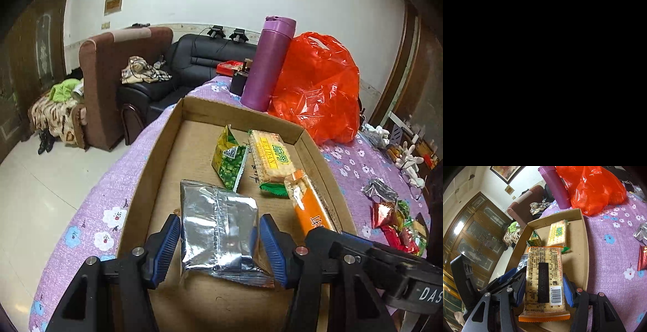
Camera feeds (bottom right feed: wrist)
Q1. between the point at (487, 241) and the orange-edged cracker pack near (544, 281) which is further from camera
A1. The point at (487, 241).

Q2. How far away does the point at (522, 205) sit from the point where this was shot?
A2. 1.068 m.

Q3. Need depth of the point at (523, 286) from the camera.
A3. 0.093 m.

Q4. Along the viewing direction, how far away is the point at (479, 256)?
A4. 2.079 m.

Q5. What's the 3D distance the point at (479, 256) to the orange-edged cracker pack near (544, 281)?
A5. 3.004 m.

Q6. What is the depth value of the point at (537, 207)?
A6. 1.138 m.

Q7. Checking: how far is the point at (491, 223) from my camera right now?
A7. 2.327 m.

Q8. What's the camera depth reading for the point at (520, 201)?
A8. 1.028 m.

